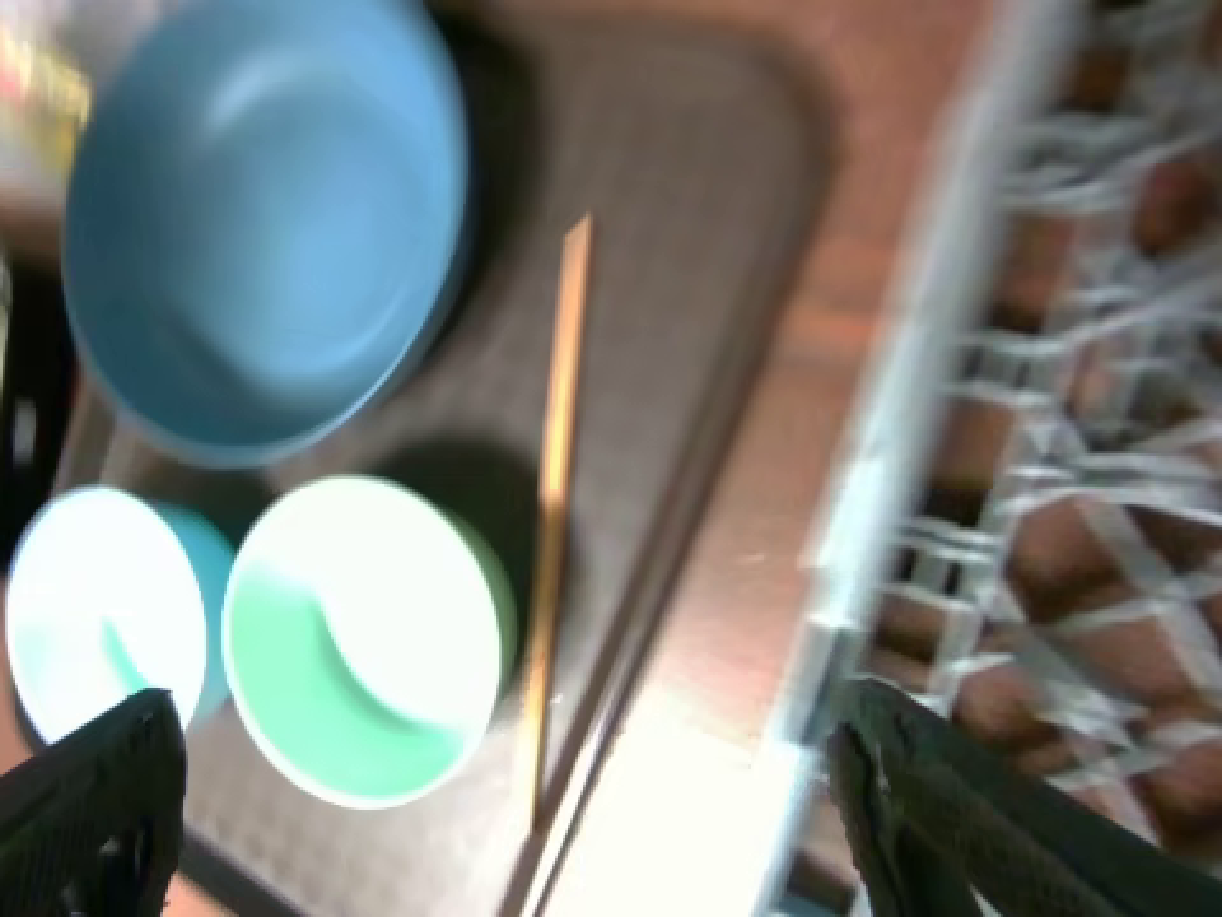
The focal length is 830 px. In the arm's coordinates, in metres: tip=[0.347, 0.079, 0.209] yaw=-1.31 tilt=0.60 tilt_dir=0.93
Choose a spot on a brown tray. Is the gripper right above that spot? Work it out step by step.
Brown tray: at (642, 118)
Spot straight below the gripper: (737, 573)
Offset right in the image ≈ -0.033 m
Offset up in the image ≈ 0.167 m
Image right, in the arm's axes = (cos(yaw), sin(yaw)) = (cos(-1.31), sin(-1.31)) = (0.258, -0.966)
Image up, in the arm's axes = (-sin(yaw), cos(yaw)) = (0.966, 0.258)
Move = offset right × image right + offset up × image up = -0.033 × (0.258, -0.966) + 0.167 × (0.966, 0.258) = (0.153, 0.075) m
Goal = tip + move = (0.347, 0.079) + (0.153, 0.075) = (0.500, 0.154) m
Length of the move = √(0.153² + 0.075²) = 0.170 m
Lined up (within 0.02 m)? 0.170 ≥ 0.02, so no
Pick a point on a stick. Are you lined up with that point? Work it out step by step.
Stick: at (574, 245)
Spot straight below the gripper: (737, 573)
Offset right in the image ≈ -0.059 m
Offset up in the image ≈ 0.122 m
Image right, in the arm's axes = (cos(yaw), sin(yaw)) = (cos(-1.31), sin(-1.31)) = (0.258, -0.966)
Image up, in the arm's axes = (-sin(yaw), cos(yaw)) = (0.966, 0.258)
Move = offset right × image right + offset up × image up = -0.059 × (0.258, -0.966) + 0.122 × (0.966, 0.258) = (0.103, 0.088) m
Goal = tip + move = (0.347, 0.079) + (0.103, 0.088) = (0.450, 0.167) m
Length of the move = √(0.103² + 0.088²) = 0.135 m
Lined up (within 0.02 m)? 0.135 ≥ 0.02, so no
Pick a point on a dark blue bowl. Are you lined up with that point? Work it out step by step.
Dark blue bowl: at (263, 230)
Spot straight below the gripper: (737, 573)
Offset right in the image ≈ -0.205 m
Offset up in the image ≈ 0.145 m
Image right, in the arm's axes = (cos(yaw), sin(yaw)) = (cos(-1.31), sin(-1.31)) = (0.258, -0.966)
Image up, in the arm's axes = (-sin(yaw), cos(yaw)) = (0.966, 0.258)
Move = offset right × image right + offset up × image up = -0.205 × (0.258, -0.966) + 0.145 × (0.966, 0.258) = (0.087, 0.235) m
Goal = tip + move = (0.347, 0.079) + (0.087, 0.235) = (0.434, 0.314) m
Length of the move = √(0.087² + 0.235²) = 0.251 m
Lined up (within 0.02 m)? 0.251 ≥ 0.02, so no
